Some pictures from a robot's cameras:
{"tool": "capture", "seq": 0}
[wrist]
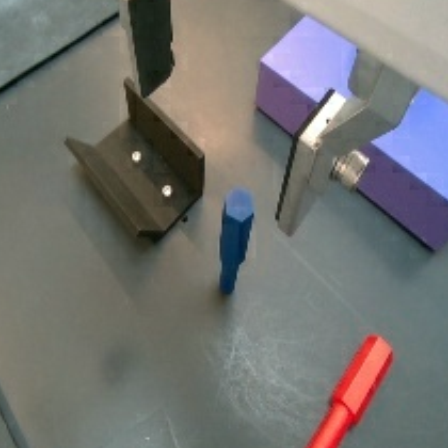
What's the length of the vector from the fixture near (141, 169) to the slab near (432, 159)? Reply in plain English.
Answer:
approx 289 mm
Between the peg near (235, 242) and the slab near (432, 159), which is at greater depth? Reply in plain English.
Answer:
The slab is the more distant one.
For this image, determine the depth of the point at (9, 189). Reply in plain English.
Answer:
Depth: 344 mm.
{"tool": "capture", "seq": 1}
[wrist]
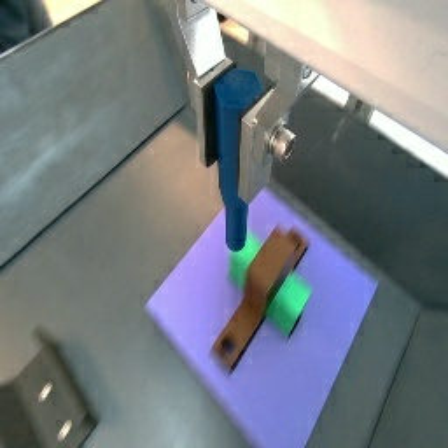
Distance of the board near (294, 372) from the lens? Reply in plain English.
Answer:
It's roughly 334 mm from the lens.
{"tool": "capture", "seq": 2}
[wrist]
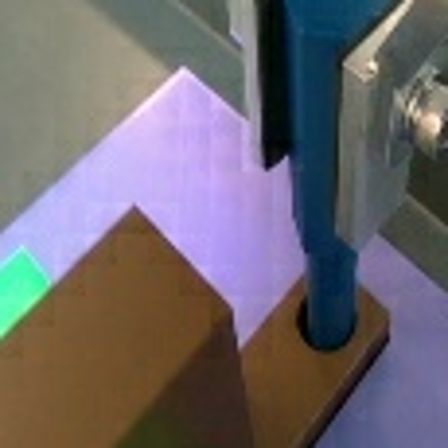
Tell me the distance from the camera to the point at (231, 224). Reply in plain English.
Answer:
It's roughly 229 mm from the lens.
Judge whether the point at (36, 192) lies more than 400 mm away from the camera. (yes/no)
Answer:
No
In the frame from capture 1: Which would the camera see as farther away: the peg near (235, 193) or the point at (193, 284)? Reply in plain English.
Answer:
That would be the point at (193, 284).
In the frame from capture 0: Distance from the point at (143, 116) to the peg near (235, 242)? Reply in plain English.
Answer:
Straight line: 177 mm.
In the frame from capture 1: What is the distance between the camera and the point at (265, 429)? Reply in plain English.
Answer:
Approximately 308 mm.
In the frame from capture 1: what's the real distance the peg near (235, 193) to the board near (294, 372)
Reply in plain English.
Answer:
Approximately 249 mm.
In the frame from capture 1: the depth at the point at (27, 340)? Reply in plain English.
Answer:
Roughly 403 mm from the viewpoint.
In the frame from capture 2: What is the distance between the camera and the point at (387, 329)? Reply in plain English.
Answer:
Roughly 193 mm from the viewpoint.
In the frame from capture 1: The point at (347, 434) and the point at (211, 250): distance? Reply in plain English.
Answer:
About 257 mm apart.
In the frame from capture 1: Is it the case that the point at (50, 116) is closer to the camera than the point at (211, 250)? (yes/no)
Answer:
No
